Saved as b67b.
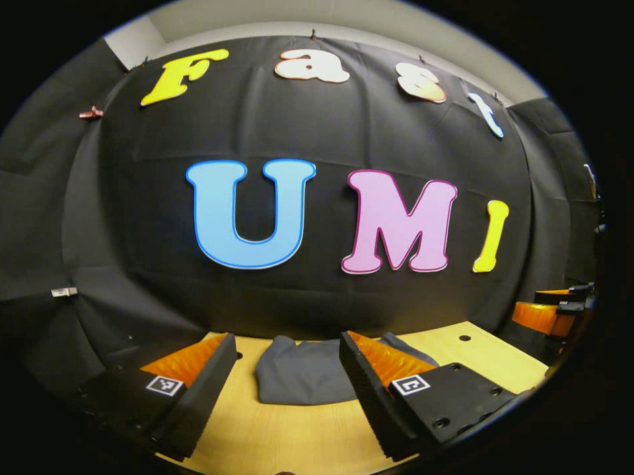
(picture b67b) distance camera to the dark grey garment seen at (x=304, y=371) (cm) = 44.0
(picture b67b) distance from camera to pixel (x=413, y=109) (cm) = 49.2
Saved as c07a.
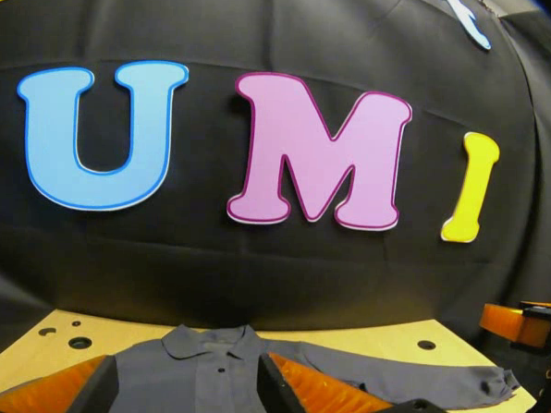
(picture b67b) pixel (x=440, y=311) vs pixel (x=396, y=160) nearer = pixel (x=396, y=160)
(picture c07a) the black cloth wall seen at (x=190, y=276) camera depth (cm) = 57.0
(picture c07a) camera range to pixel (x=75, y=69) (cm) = 40.6
